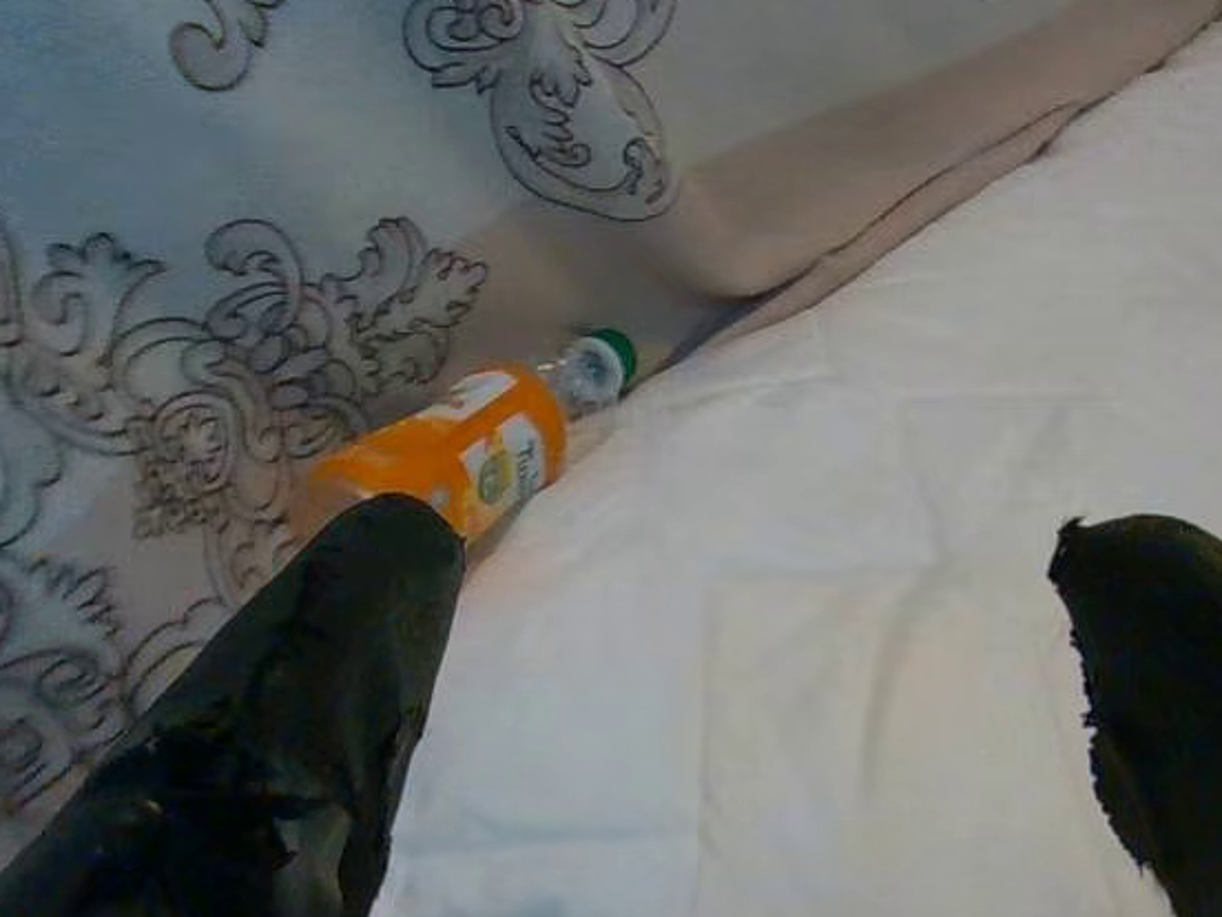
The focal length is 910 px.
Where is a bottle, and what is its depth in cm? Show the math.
Pixel: (483, 448)
Edges: (442, 401), (506, 515)
Apparent size = sqrt((506 - 442)^2 + (515 - 401)^2) = 131 px
Real size: about 4.6 cm
Distance = focal length * real size / apparent size = 910 * 4.6 / 131 = 32.0 cm
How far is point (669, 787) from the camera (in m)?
0.275
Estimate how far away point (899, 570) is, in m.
0.334
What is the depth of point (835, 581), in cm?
33.0
